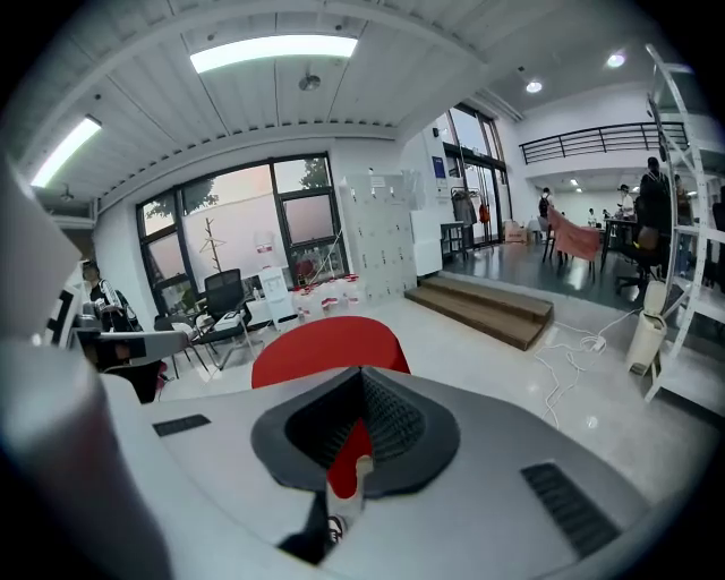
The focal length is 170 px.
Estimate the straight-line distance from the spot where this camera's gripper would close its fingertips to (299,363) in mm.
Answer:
466

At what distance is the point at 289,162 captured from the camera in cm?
228.6

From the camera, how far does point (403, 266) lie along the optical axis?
8.093ft

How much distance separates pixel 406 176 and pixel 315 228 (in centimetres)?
166.5

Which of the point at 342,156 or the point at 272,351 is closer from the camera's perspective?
the point at 272,351

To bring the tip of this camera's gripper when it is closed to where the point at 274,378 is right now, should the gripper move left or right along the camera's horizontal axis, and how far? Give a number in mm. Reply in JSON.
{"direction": "left", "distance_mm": 252}

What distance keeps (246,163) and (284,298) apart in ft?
7.374

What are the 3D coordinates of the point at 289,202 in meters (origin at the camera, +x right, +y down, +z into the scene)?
(-1.202, -1.321, 2.427)

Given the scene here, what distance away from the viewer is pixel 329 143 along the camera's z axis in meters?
2.213

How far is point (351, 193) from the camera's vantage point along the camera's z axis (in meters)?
2.026

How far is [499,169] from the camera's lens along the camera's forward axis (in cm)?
375.8

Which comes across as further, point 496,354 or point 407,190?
point 407,190

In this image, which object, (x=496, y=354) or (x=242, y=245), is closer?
(x=496, y=354)

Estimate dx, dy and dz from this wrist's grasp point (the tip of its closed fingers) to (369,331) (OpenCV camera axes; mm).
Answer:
(23, 113, 501)

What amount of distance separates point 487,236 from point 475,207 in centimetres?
101.4

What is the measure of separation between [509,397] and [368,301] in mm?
1884

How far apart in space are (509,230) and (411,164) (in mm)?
3458

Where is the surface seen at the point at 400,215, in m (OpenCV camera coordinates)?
(0.494, -0.988, 2.298)

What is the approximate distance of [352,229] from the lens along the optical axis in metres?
2.193

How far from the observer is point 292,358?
0.513 meters

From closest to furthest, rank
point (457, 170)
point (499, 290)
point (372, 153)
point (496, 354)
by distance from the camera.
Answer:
point (496, 354) < point (499, 290) < point (372, 153) < point (457, 170)

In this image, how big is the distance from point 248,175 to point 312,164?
1.033m

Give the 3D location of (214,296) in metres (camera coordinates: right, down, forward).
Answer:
(-1.666, 0.118, 1.534)

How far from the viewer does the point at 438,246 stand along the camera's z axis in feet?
8.313

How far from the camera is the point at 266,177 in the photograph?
2.201 metres

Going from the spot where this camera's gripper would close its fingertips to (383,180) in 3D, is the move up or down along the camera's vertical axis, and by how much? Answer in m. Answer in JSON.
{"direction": "up", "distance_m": 1.490}

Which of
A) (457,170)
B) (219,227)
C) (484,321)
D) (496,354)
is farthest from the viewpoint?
(457,170)
